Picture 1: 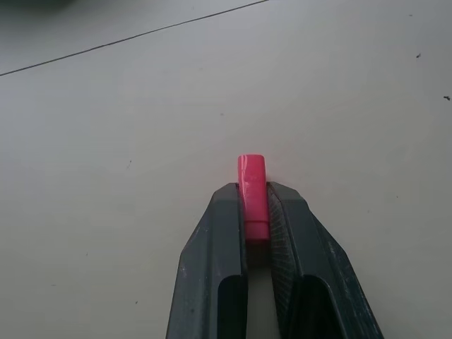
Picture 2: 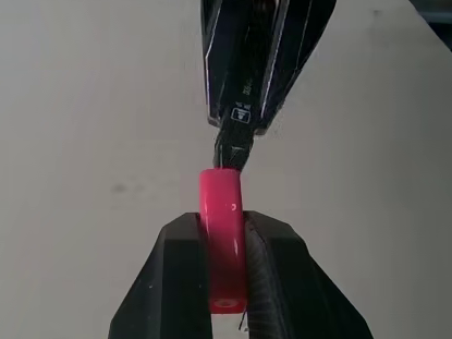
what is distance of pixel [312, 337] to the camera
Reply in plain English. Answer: It's roughly 62 millimetres from the lens.
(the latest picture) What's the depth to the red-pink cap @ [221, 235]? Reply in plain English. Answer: 91 millimetres, roughly.
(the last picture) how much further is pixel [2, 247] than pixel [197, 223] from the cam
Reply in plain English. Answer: 82 millimetres farther.
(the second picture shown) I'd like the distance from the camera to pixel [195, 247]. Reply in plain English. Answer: Estimated at 76 millimetres.
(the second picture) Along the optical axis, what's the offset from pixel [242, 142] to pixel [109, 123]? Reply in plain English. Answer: Around 124 millimetres deeper.
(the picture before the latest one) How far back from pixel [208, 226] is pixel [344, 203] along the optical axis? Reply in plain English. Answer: 31 millimetres more distance.
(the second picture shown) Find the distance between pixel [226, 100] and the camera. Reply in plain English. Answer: About 110 millimetres from the camera.
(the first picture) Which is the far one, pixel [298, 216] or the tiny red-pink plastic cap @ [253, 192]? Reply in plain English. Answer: It's the tiny red-pink plastic cap @ [253, 192].
